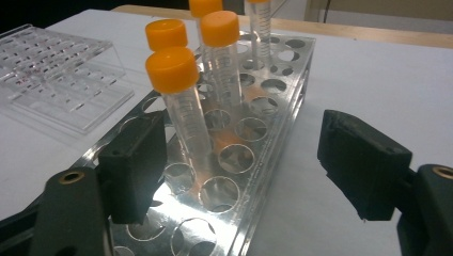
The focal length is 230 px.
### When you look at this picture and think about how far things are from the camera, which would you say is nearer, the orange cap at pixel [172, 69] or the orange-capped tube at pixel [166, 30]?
the orange cap

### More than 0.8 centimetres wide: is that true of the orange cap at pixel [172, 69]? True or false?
true

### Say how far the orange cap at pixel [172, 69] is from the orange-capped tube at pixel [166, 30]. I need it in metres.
about 0.035 metres

